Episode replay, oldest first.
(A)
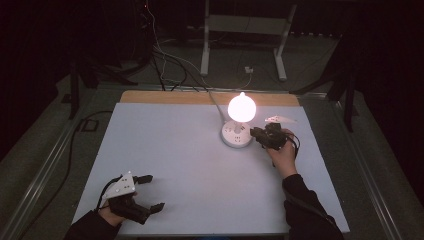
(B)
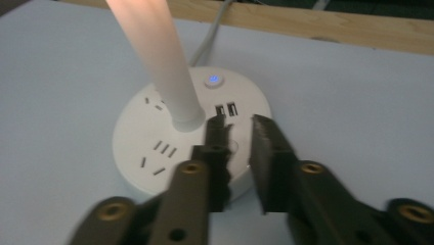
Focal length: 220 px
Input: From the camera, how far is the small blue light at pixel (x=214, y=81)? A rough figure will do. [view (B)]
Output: around 17 cm
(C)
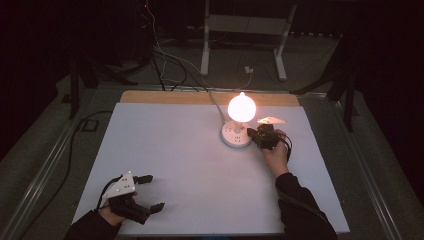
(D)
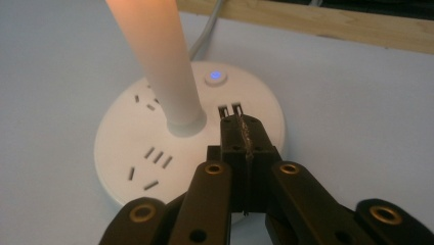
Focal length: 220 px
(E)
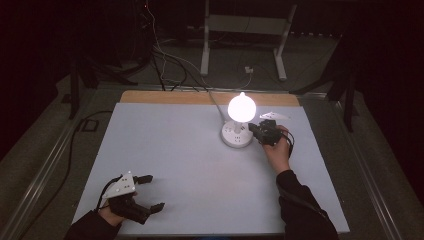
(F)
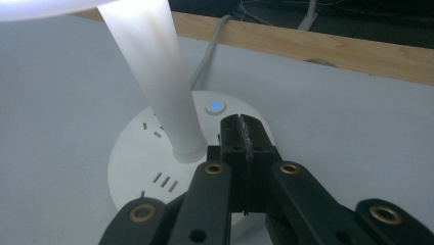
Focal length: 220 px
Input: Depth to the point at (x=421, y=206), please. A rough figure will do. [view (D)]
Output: around 12 cm
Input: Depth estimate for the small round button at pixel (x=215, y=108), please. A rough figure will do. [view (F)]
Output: around 17 cm
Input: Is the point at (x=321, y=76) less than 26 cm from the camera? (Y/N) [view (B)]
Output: Y
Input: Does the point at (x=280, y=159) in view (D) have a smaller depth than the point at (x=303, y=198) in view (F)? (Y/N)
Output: N
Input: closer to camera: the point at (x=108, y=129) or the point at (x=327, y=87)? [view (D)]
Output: the point at (x=108, y=129)
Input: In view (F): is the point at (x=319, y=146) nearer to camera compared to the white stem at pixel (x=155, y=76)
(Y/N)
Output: N
